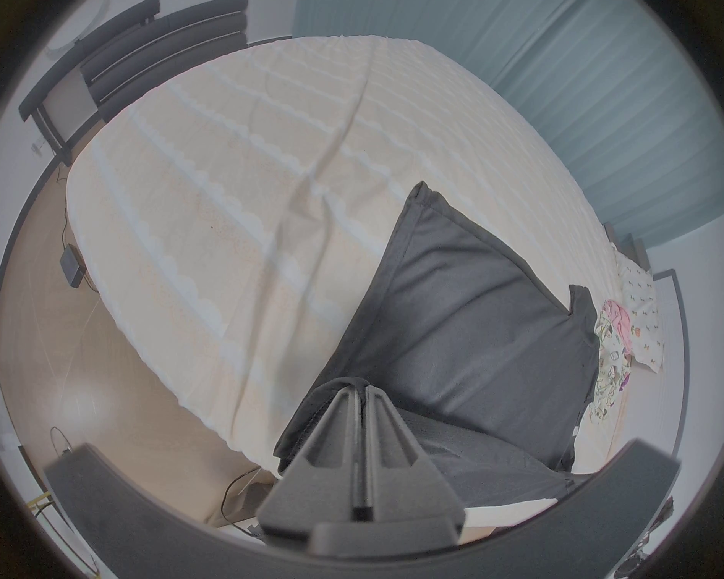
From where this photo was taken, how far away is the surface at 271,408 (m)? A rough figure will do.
0.13 meters

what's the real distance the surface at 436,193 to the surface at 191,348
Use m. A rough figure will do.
0.28 meters

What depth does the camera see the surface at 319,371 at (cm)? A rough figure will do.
15 centimeters

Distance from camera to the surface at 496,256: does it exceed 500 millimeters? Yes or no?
no

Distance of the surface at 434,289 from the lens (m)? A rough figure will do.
0.19 meters

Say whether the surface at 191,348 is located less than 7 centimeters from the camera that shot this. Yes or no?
no

